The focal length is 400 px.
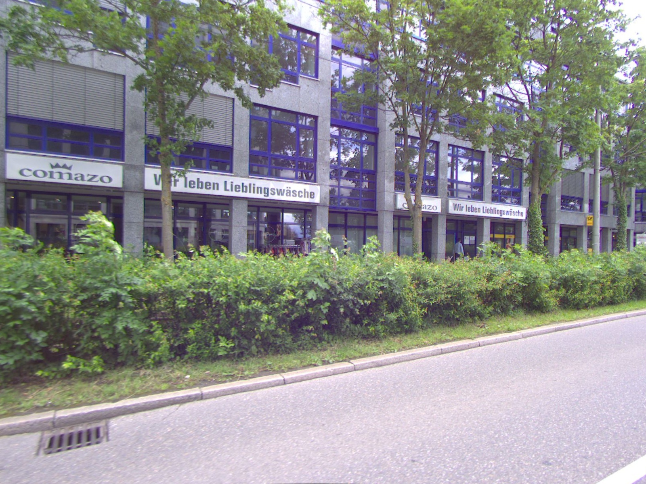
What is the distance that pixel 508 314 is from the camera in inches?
321

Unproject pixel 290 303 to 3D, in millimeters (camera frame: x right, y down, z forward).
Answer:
(-448, 828, 5515)

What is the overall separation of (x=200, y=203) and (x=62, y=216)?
504cm

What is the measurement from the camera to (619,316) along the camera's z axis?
8845mm

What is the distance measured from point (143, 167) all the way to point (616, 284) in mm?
14557

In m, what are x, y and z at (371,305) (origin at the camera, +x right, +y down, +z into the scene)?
(0.79, 0.99, 6.52)

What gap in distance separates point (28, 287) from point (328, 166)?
15.0 meters

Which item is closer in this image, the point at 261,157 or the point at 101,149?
the point at 101,149

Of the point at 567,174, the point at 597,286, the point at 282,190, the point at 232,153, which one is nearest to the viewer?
the point at 597,286

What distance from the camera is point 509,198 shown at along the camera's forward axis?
81.4ft

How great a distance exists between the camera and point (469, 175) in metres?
22.8

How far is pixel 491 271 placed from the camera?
819 cm

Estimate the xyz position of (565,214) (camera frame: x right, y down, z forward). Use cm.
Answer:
(1698, -186, 2805)

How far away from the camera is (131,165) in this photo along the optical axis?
523 inches

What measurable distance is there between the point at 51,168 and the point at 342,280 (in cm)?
1069

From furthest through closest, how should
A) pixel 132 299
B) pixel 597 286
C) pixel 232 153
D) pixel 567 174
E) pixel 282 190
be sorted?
pixel 567 174, pixel 282 190, pixel 232 153, pixel 597 286, pixel 132 299

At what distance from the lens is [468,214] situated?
74.6ft

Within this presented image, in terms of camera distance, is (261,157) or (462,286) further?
(261,157)

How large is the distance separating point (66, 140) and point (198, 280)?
34.8 feet

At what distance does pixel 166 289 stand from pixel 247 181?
1111 cm

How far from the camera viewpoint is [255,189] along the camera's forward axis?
1542cm

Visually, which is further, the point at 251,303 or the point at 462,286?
the point at 462,286

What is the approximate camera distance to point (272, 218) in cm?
2147
